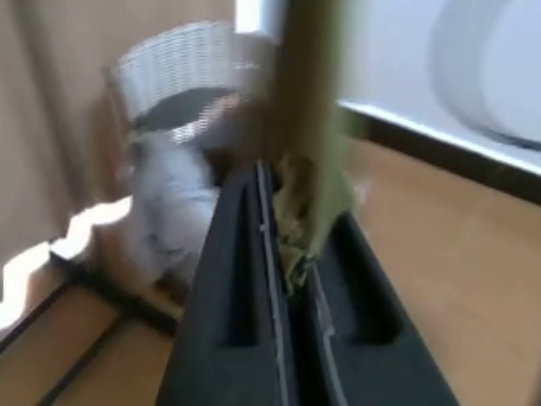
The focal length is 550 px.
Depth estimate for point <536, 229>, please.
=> About 1.374m
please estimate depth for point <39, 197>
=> About 1.161m
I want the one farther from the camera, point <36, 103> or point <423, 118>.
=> Point <423, 118>
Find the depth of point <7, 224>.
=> About 1.125m
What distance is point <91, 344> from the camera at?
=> About 1.116m
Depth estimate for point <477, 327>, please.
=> About 1.172m
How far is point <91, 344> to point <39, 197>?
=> About 0.332m
